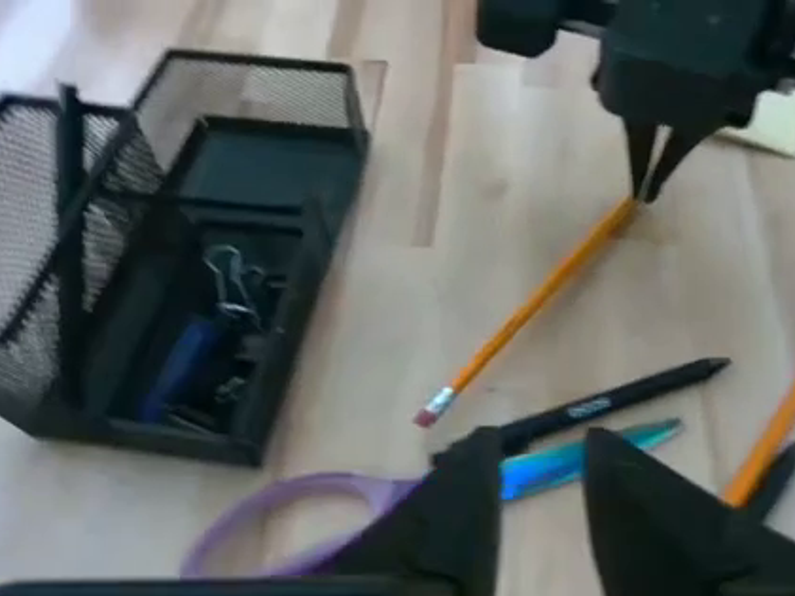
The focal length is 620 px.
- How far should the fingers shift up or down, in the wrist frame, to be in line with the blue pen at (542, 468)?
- Go 8.1 centimeters down.
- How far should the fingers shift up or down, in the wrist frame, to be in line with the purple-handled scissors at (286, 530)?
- Go 9.9 centimeters down.
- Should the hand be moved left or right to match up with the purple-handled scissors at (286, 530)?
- I'm going with left.
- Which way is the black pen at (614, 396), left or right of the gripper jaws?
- It's right for the black pen at (614, 396).
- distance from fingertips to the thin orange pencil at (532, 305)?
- That's about 19.4 centimeters.
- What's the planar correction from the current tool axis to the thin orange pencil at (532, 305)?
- You'd move 1.1 centimeters right and 2.8 centimeters down.
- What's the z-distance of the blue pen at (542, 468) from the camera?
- Maybe 25.7 centimeters.
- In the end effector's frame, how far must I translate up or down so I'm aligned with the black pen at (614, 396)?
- It's 5.9 centimeters down in the gripper's frame.
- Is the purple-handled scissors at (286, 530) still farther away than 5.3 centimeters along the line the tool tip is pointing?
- yes
